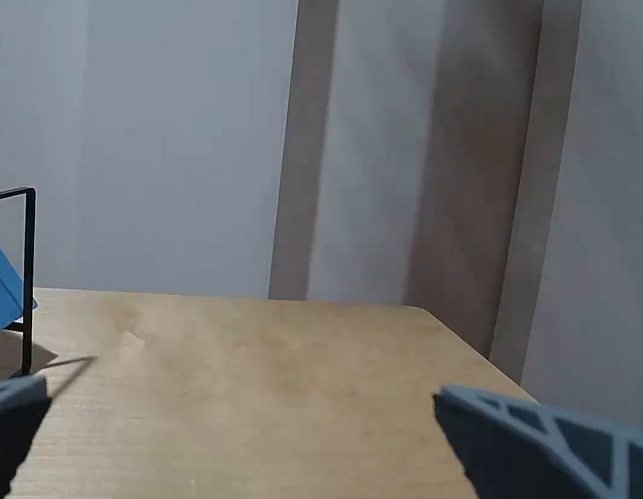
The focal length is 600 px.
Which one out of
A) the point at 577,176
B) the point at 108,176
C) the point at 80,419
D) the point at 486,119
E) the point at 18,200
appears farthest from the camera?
the point at 486,119

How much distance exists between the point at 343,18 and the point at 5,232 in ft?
3.60

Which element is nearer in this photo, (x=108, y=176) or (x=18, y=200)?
(x=108, y=176)

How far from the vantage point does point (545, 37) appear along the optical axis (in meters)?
1.73

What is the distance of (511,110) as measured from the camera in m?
1.81

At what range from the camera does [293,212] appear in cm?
169.6

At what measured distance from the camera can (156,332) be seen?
0.53 meters

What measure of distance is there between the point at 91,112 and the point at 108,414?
1106mm

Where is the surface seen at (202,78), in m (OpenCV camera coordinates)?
(-0.276, -0.405, 1.363)

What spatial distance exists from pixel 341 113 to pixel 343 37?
210 millimetres

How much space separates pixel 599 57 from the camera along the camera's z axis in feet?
5.33

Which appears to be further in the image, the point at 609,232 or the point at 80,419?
the point at 609,232

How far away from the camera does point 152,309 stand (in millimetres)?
582

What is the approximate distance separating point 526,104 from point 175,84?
3.528ft

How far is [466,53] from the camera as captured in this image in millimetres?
1729

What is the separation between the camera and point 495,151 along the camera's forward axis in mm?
1821

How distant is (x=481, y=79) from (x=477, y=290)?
2.126 feet

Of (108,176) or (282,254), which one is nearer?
(108,176)

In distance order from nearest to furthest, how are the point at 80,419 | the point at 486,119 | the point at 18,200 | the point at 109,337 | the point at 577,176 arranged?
1. the point at 80,419
2. the point at 109,337
3. the point at 18,200
4. the point at 577,176
5. the point at 486,119

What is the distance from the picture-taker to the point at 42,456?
0.32 meters

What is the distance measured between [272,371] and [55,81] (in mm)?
1268

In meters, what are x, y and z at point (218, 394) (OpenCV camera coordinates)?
(-0.074, 0.109, 0.436)

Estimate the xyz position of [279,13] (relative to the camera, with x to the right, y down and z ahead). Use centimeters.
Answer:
(-9.1, -56.2, 137.3)
